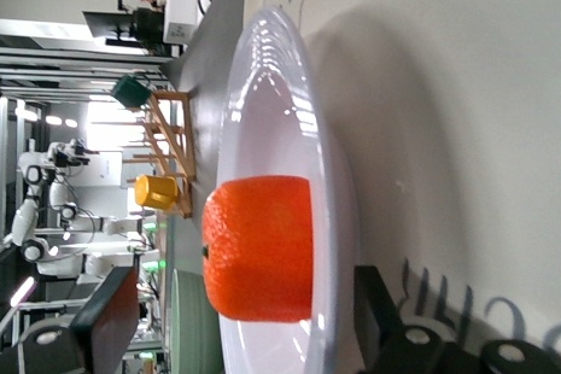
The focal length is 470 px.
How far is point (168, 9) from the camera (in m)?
1.141
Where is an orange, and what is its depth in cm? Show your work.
Position in the image: (259, 247)
Edge pixels: (258, 176), (258, 322)
Span in the image = 322 − 176 = 146 px
Real span ≈ 6.1 cm
Distance from the camera = focal length × real span / span in the image = 470 × 6.1 / 146 = 19.6 cm
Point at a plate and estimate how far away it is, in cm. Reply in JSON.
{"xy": [275, 110], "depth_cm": 27.7}
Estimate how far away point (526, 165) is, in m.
0.108
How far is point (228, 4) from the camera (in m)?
0.592
